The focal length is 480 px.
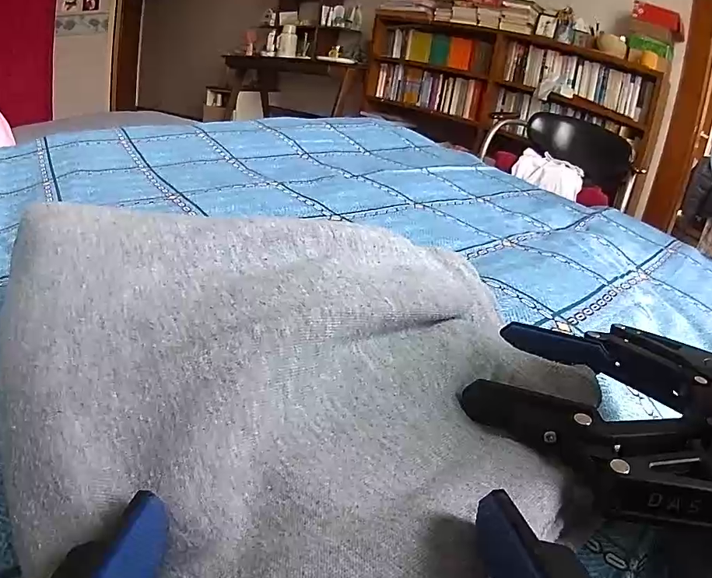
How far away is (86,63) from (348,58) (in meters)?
2.12

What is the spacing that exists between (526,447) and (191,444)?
12.0cm

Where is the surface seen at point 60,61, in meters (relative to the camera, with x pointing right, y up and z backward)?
(-2.237, 1.922, -2.952)

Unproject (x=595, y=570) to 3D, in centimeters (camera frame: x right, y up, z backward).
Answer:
(10.3, -11.1, -15.5)

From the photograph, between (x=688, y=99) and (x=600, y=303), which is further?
(x=688, y=99)

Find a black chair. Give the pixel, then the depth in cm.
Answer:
(577, 144), 169.3 cm

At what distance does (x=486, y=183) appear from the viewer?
74.9cm

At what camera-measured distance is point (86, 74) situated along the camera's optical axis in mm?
3195

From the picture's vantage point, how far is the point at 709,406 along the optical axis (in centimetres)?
16.3

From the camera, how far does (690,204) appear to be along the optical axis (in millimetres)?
3017

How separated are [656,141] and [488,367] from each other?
2.24m

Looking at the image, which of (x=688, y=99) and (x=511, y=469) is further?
(x=688, y=99)

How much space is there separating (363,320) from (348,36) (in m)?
3.37

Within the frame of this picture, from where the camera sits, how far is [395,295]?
0.20 metres

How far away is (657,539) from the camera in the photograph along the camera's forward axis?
17.3 centimetres

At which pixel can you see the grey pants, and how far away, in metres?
[250, 385], 0.148 metres

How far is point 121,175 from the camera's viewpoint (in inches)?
21.26

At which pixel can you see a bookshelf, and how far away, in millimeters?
(515, 82), 2197 millimeters

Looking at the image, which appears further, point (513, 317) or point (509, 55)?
point (509, 55)

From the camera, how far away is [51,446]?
10.9 cm
